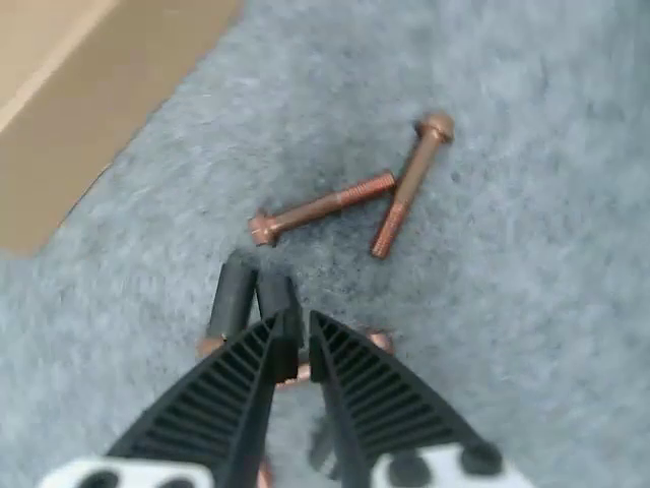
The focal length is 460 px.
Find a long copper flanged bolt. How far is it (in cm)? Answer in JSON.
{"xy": [437, 126], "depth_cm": 22.0}
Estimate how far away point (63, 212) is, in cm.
25.0
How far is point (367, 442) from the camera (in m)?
0.08
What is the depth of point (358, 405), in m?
0.09
